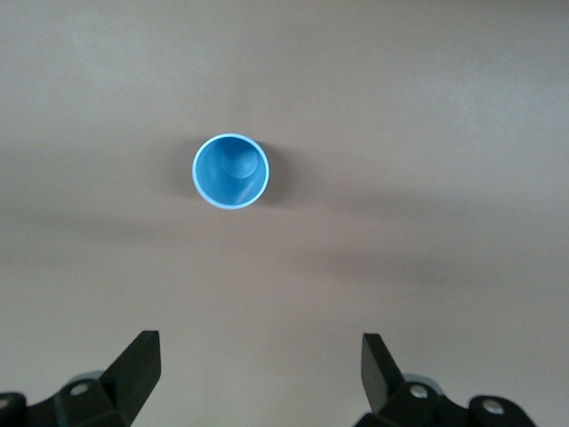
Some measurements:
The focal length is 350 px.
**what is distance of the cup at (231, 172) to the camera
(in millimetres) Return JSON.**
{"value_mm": 463}

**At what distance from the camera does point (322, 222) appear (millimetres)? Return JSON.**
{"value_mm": 486}

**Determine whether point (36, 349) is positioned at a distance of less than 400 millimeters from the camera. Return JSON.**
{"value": false}

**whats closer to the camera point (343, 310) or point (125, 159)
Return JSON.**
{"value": "point (125, 159)"}

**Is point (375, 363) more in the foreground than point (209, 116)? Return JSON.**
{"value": true}

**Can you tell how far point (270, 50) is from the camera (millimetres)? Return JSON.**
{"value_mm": 423}

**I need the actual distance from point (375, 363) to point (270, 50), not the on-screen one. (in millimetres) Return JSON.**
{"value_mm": 398}

